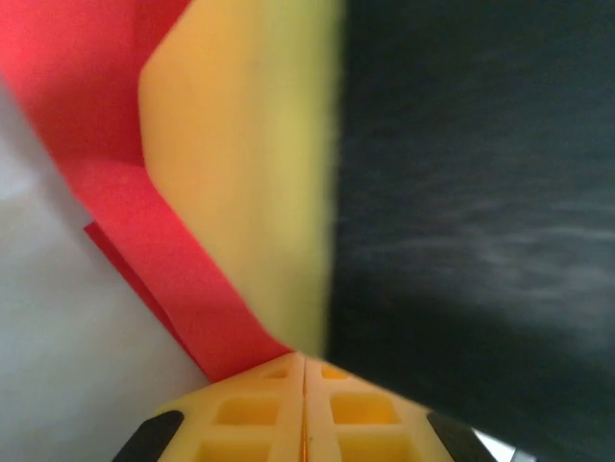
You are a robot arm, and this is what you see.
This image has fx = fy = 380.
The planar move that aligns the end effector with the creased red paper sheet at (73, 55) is 4 centimetres to the left and 7 centimetres up.
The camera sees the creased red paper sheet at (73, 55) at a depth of 6 centimetres.
